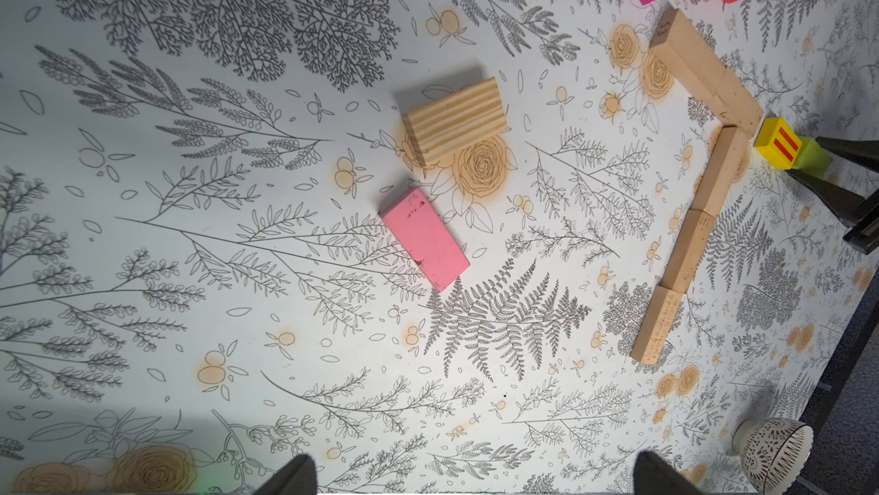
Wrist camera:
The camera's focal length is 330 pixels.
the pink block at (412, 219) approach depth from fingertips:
13.2 centimeters
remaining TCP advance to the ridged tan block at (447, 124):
14.9 centimeters
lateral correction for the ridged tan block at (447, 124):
Left
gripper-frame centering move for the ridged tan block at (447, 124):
Left by 1.3 centimeters; up by 7.8 centimeters
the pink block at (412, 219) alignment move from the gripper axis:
Left by 3.5 centimeters; up by 3.0 centimeters
